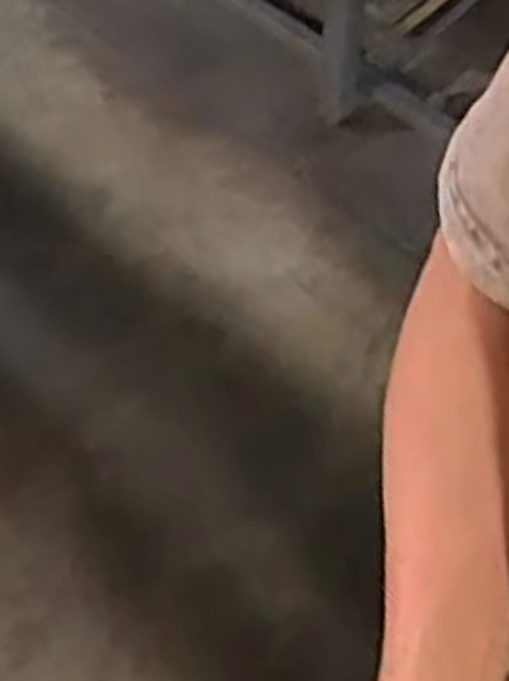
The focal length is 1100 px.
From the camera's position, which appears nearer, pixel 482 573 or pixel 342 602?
pixel 482 573

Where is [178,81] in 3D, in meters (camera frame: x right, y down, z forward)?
(-0.110, -0.376, 1.561)

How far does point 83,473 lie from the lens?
1.367 metres

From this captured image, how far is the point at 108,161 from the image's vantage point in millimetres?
1540

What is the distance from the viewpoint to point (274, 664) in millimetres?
1286

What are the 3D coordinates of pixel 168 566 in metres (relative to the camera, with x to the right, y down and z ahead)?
(-0.101, 0.258, 1.304)

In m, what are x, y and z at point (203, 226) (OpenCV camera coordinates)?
(-0.070, -0.157, 1.500)

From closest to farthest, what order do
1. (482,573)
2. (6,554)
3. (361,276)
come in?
(482,573), (6,554), (361,276)

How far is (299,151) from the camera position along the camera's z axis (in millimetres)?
1525

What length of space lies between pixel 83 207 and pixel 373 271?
0.410m

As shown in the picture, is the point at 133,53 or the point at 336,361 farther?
the point at 133,53

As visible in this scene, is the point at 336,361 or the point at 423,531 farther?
the point at 336,361

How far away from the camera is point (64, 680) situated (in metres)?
1.222

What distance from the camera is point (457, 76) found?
1.571 metres

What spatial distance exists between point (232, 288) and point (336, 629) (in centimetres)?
44.8

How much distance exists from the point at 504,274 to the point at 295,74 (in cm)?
113.9

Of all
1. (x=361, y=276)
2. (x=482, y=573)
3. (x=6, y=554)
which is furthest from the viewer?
(x=361, y=276)

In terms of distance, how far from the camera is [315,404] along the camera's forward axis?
1.412 m

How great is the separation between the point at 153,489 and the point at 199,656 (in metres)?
0.203

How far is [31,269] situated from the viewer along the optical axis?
58.74 inches

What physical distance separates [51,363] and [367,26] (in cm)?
63.1

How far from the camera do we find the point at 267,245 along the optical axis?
4.892 feet

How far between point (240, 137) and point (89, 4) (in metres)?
0.350
